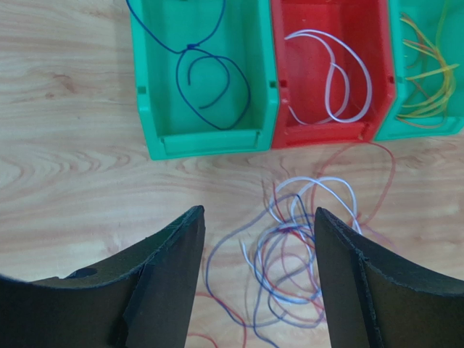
Q: Which side of the fingers is the green plastic bin at (x=181, y=19) on, and how far over? Roughly is fine. Reply in plain English.
A: In the left-right direction, the green plastic bin at (x=181, y=19) is displaced from the claw by 9 centimetres to the left.
Q: To grab the red bin at (x=353, y=19), do I steer left or right? Reply in plain English.
A: In this image, the red bin at (x=353, y=19) sits on the gripper's right.
Q: What forward distance along the tool axis separates the fingertips from the red bin at (x=353, y=19)? Roughly is fine. Reply in plain English.
A: The red bin at (x=353, y=19) lies ahead of the gripper tips, along the gripper axis, by 27 centimetres.
